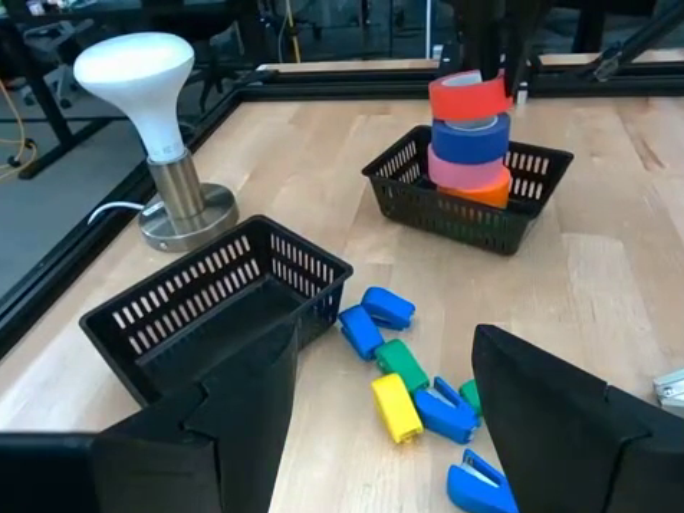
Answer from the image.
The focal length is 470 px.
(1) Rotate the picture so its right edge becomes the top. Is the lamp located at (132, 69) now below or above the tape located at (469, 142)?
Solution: below
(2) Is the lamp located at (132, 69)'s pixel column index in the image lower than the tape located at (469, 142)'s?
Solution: yes
